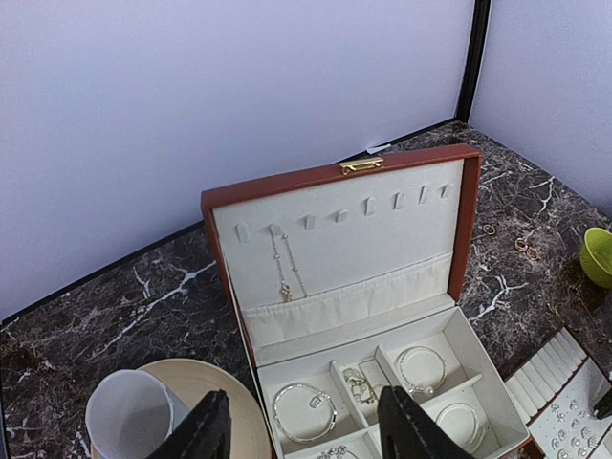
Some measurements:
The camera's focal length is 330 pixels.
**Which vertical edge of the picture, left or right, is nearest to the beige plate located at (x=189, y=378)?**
left

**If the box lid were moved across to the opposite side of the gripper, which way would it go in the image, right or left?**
left

